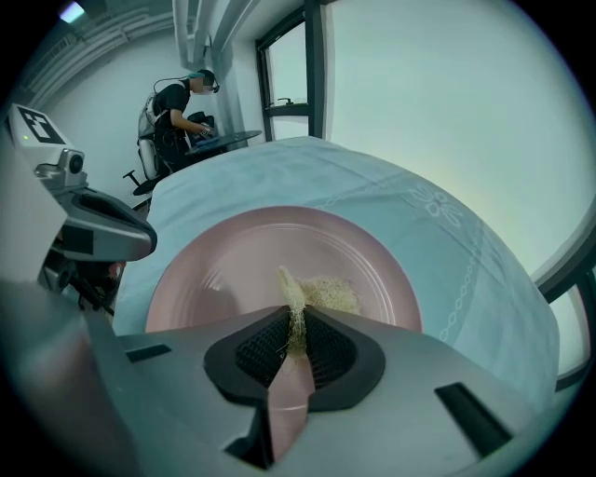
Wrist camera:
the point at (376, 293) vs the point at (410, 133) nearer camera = point at (376, 293)
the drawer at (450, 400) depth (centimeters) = not found
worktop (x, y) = (372, 196)
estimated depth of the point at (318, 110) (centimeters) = 81.0
